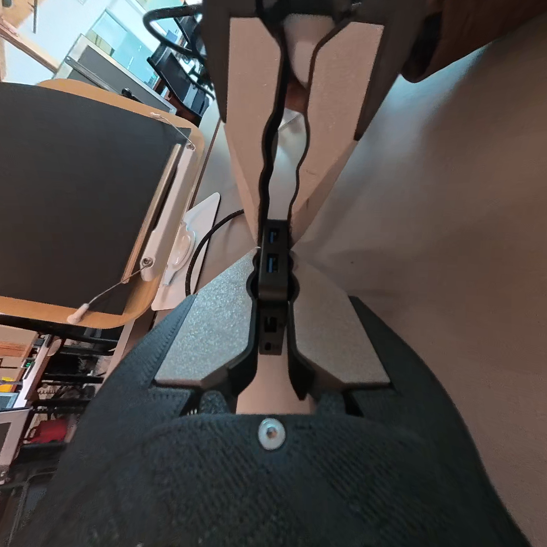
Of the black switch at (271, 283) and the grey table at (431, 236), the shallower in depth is the black switch.
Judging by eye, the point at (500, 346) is 4.5 inches from the camera.
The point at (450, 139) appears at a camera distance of 6.7 inches.
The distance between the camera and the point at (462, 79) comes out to 7.1 inches.
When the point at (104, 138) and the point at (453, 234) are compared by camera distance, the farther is the point at (104, 138).
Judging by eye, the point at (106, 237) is 10.6 inches from the camera.
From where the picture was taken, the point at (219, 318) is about 3.3 inches away.
